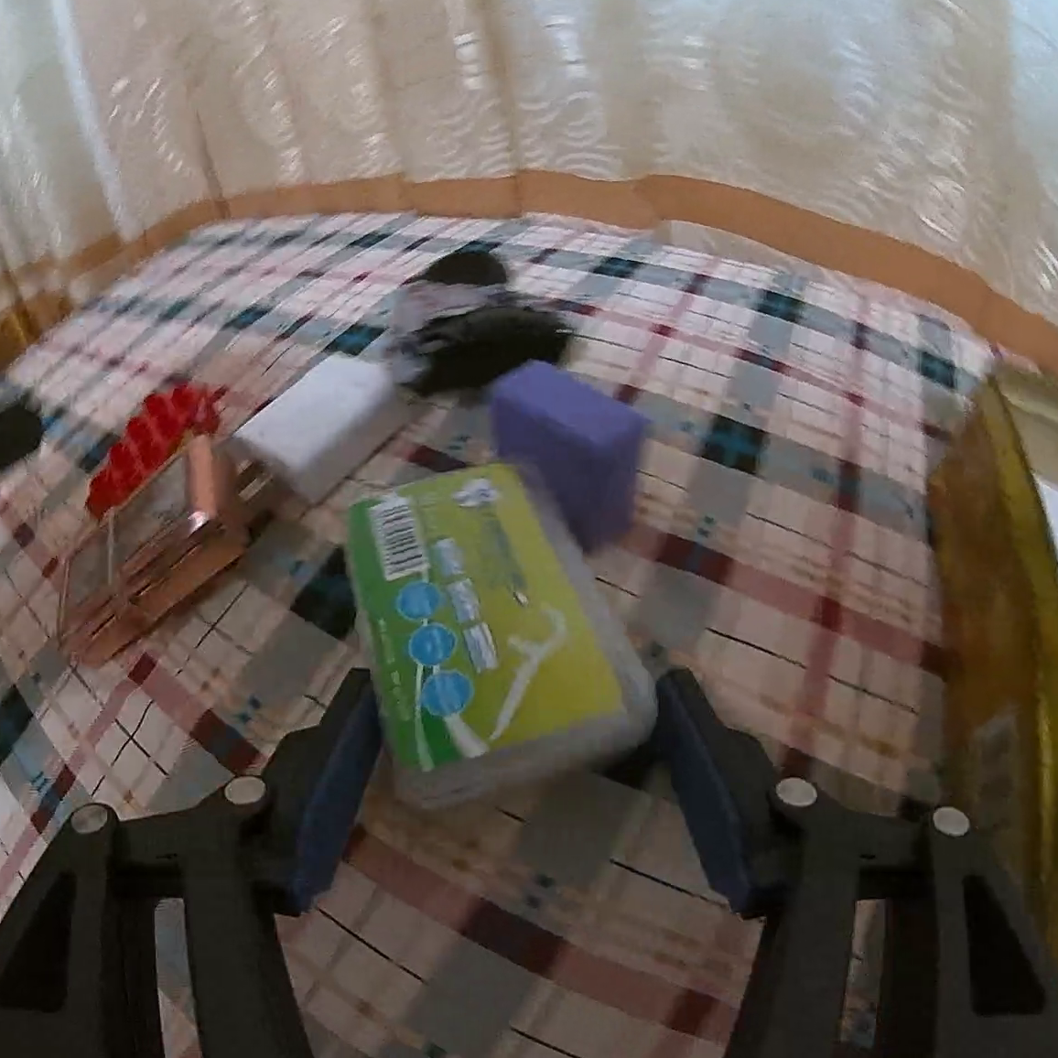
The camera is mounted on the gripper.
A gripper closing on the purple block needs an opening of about 3 centimeters.
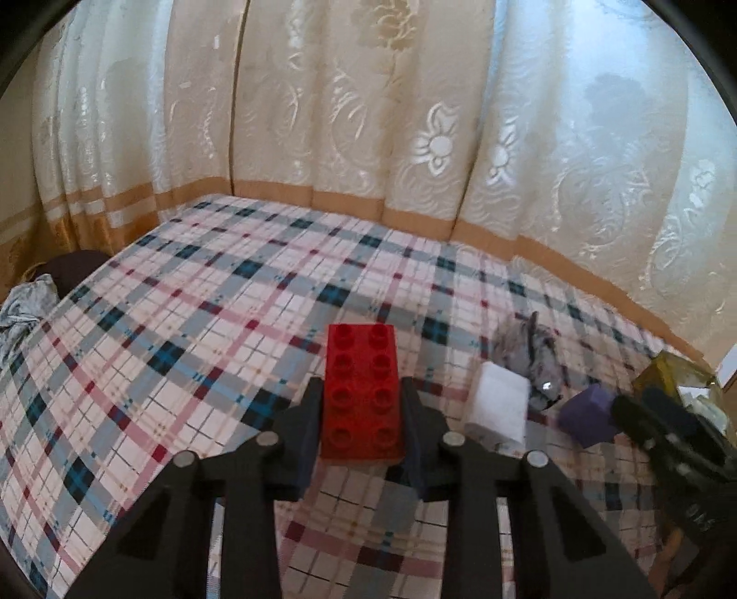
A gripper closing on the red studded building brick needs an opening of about 3 centimeters.
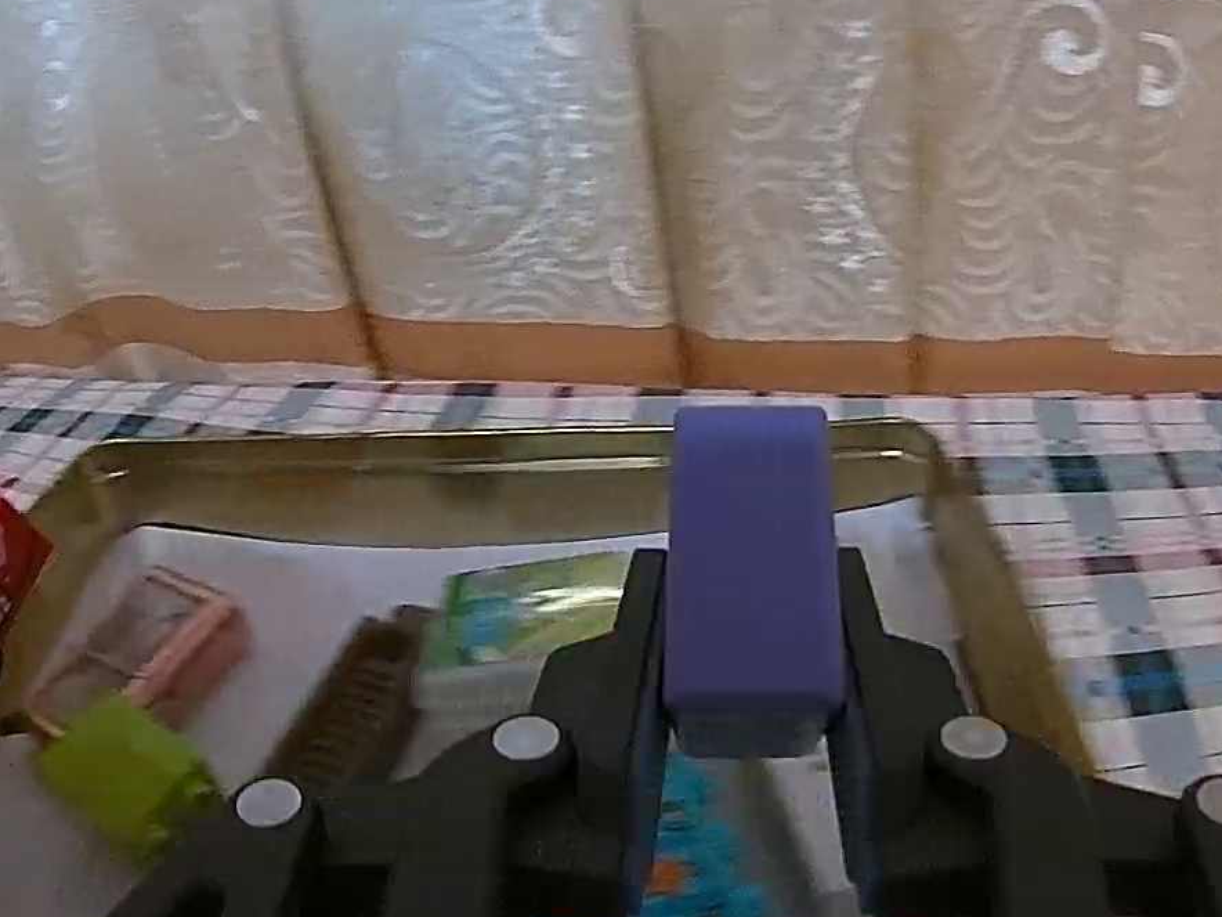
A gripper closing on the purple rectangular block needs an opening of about 2 centimeters.
